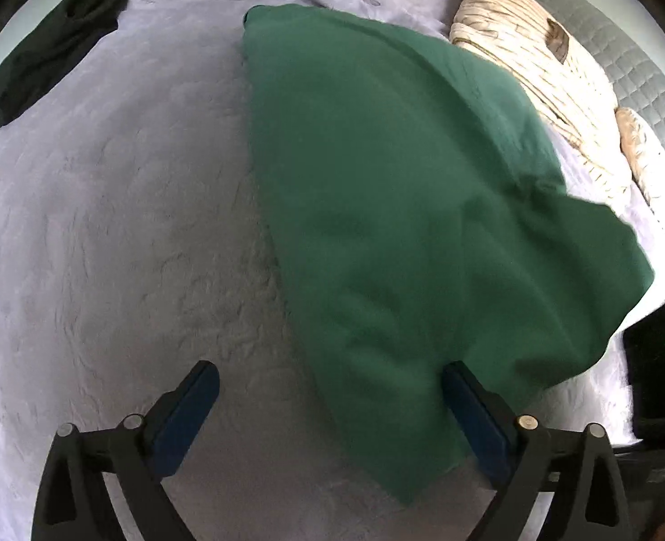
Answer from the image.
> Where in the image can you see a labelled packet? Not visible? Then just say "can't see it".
can't see it
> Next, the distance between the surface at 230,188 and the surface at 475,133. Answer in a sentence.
The distance from the surface at 230,188 to the surface at 475,133 is 157 mm.
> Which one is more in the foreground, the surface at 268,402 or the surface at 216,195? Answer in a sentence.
Between the surface at 268,402 and the surface at 216,195, the one that comes first in depth is the surface at 268,402.
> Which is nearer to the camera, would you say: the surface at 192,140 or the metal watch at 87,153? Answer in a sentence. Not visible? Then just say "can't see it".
can't see it
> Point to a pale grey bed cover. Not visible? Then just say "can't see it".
102,245
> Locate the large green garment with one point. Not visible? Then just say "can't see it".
400,193
